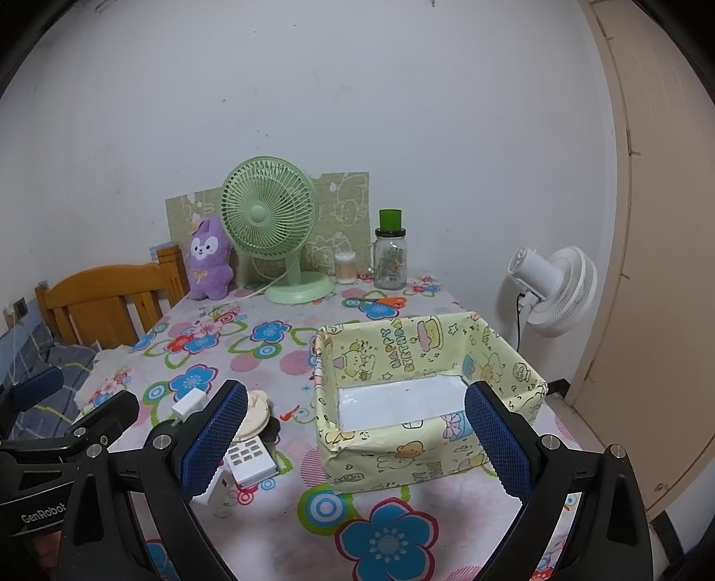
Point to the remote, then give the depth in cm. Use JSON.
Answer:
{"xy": [247, 461], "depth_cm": 22.4}

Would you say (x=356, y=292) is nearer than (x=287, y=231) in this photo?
No

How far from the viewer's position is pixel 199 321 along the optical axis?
545 mm

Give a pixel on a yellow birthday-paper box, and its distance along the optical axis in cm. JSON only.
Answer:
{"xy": [429, 402], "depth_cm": 30.9}

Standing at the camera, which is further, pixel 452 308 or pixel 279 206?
pixel 452 308

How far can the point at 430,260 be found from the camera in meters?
0.781

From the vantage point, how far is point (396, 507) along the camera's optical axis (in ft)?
0.642

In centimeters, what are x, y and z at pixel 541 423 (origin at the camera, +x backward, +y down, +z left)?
(-25.4, 14.2, -22.4)

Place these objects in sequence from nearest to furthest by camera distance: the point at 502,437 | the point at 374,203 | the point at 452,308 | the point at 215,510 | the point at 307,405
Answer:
the point at 502,437, the point at 215,510, the point at 307,405, the point at 452,308, the point at 374,203

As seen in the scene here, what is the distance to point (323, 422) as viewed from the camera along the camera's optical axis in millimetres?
181

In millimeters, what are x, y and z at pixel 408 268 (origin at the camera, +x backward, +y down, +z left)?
(-787, -109, -155)

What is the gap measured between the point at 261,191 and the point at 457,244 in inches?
22.34

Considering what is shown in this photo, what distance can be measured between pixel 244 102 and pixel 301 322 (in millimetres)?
606

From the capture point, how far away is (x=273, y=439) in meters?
0.272

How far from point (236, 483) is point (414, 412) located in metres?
0.211

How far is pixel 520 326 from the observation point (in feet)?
2.372

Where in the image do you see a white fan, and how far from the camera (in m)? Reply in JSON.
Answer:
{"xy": [554, 291], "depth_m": 0.629}

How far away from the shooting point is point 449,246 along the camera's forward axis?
0.768m

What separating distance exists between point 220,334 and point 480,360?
0.453 metres

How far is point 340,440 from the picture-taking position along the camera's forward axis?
16.5cm
